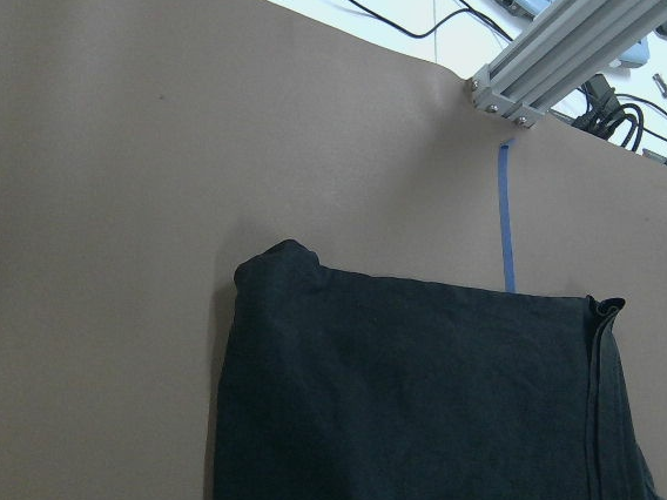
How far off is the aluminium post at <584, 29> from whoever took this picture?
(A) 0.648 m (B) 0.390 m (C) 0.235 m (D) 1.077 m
B

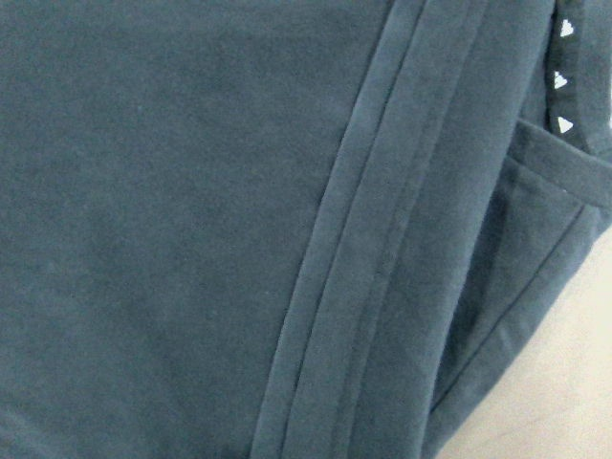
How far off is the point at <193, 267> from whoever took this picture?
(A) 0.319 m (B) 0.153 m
B

